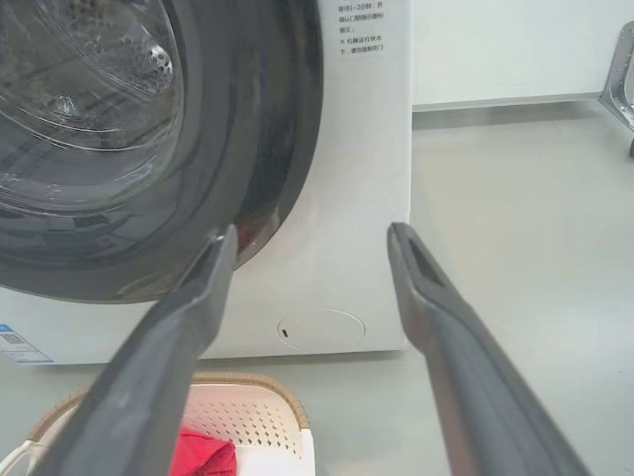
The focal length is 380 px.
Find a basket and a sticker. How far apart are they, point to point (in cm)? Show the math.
Basket: at (243, 408), depth ≈ 43.9 cm
Sticker: at (361, 5), depth ≈ 25.1 cm
Difference across the image ≈ 37.9 cm
Depth difference = 43.9 - 25.1 = 18.8 cm
Straight-line distance = sqrt(difference across the image^2 + depth difference^2) = sqrt(37.9^2 + 18.8^2) = 42.3 cm
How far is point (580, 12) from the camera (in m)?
0.779
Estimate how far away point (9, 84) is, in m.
0.338
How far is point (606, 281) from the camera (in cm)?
60.2
